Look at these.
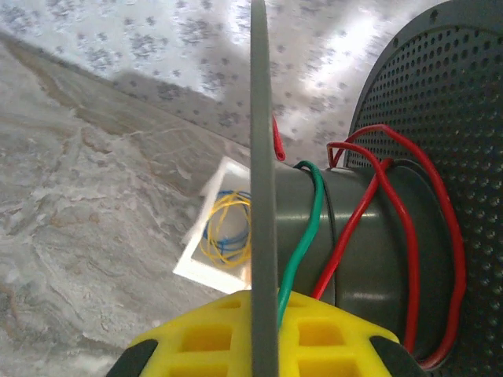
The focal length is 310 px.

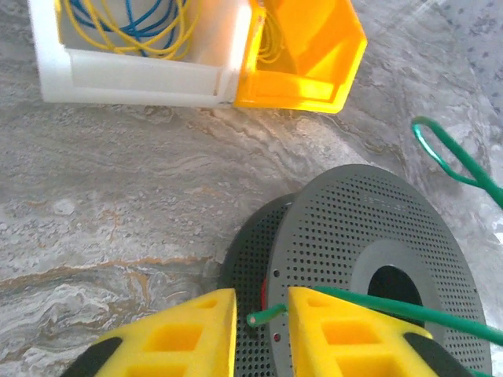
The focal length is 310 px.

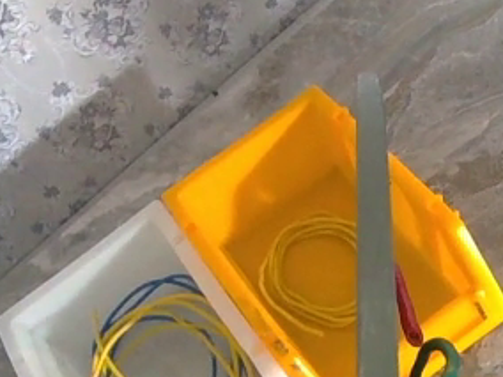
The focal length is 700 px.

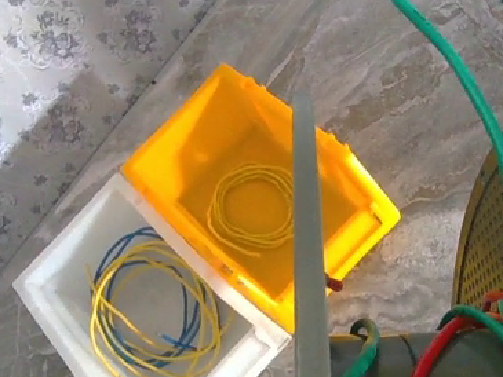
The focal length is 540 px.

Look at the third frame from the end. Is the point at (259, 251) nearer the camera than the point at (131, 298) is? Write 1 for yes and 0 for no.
0
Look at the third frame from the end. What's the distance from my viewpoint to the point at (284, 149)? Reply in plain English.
Depth: 28.4 centimetres.
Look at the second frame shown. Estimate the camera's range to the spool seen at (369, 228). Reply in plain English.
Roughly 20.6 centimetres from the viewpoint.
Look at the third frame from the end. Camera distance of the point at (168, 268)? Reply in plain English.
Roughly 19.8 centimetres from the viewpoint.
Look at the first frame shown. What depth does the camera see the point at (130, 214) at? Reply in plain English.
Its depth is about 44.9 centimetres.
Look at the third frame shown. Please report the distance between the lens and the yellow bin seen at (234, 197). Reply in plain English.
The depth is 46.2 centimetres.
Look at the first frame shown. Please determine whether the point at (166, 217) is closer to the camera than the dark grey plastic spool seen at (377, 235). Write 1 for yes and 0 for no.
0
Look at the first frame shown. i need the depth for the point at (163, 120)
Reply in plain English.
It's 54.5 centimetres away.
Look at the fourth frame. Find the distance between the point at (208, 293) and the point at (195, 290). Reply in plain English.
Roughly 1.3 centimetres in a straight line.
